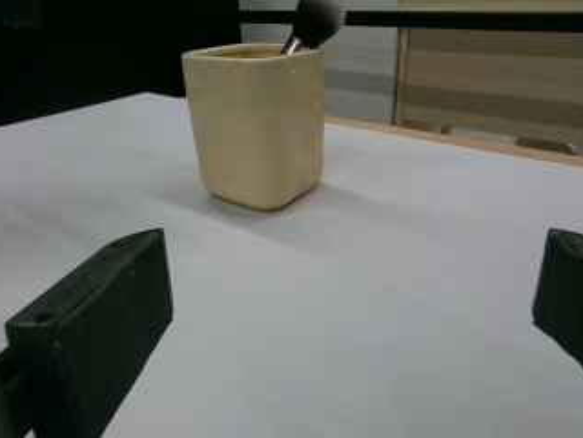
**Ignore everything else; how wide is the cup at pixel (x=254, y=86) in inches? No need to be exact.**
4 inches

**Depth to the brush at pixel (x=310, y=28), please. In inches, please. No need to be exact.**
11 inches

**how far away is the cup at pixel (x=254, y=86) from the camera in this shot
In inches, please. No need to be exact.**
10 inches

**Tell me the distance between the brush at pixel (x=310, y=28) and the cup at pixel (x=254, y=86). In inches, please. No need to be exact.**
3 inches

